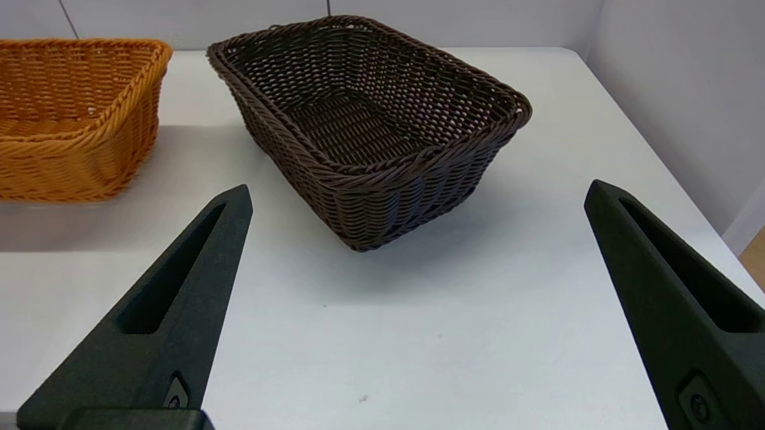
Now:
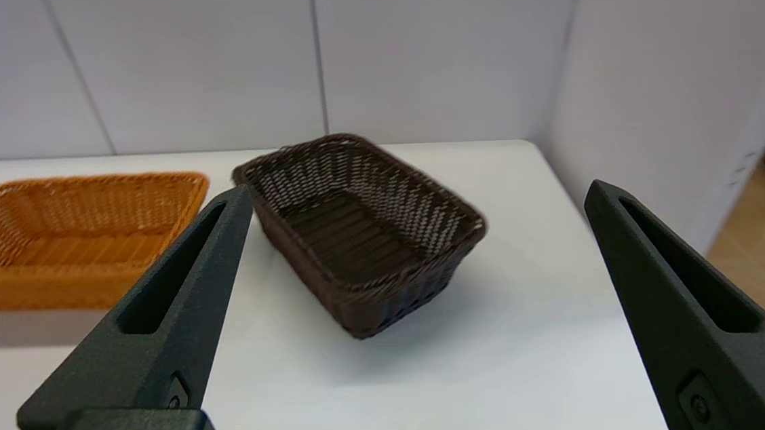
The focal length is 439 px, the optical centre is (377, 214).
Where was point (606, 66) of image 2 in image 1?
out of view
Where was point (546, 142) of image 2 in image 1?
[590, 50]
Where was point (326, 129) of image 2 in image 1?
hidden
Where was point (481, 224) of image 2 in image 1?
[521, 109]
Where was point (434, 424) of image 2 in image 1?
[452, 355]
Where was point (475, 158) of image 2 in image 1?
[504, 67]
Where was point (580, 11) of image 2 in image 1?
out of view
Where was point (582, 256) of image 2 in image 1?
[637, 172]
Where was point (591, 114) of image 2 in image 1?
[658, 4]
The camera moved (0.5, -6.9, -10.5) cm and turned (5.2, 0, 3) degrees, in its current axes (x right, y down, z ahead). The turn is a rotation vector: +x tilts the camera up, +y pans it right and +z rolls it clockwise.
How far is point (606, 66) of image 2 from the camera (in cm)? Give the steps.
Match in image 1: out of view, so can't triangulate
Depth by eye ≈ 58.6 cm
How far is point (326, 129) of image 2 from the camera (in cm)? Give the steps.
Match in image 1: hidden, so can't triangulate
Depth by eye ≈ 81.4 cm
